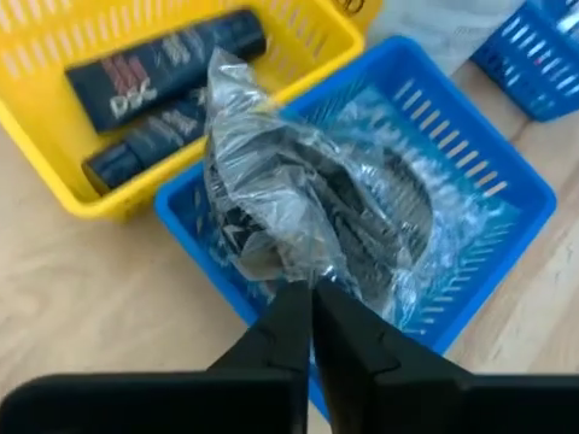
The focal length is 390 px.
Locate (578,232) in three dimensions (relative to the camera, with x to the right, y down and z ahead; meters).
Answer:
(0.193, 0.010, 0.269)

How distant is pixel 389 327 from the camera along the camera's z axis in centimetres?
7.4

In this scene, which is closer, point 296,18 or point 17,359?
point 17,359

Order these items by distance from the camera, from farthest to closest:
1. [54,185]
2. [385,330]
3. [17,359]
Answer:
[17,359]
[54,185]
[385,330]

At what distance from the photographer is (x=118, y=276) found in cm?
17.5

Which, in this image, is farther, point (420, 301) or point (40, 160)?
point (420, 301)

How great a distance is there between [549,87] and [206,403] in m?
0.308

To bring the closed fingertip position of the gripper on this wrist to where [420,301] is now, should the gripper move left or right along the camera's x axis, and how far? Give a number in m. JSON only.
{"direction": "right", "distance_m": 0.056}

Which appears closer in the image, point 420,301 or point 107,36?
point 420,301

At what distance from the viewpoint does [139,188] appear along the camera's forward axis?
0.136 m

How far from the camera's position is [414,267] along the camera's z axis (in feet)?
0.613

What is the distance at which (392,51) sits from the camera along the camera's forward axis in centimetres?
19.6

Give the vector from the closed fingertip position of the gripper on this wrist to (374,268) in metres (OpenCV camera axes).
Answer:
(0.028, -0.001, 0.043)

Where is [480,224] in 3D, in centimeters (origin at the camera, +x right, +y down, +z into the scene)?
(9.8, 0.4, 20.6)

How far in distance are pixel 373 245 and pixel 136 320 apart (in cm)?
10.9

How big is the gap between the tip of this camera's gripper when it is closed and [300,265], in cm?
1.2

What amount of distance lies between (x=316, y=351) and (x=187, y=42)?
0.171 meters

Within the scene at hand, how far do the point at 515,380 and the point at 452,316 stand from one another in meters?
0.132

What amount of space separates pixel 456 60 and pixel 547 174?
0.390 feet

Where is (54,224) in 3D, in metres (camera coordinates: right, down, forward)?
(-0.109, 0.004, 0.174)

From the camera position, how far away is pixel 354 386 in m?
0.069

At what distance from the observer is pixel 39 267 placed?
0.167 meters

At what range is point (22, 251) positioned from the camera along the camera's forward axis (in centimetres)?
16.7

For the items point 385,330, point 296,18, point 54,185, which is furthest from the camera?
point 296,18

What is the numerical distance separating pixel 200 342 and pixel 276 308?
0.108m

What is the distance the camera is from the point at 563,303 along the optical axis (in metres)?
0.247

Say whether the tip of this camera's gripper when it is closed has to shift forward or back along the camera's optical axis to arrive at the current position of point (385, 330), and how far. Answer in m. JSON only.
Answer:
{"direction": "back", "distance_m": 0.036}
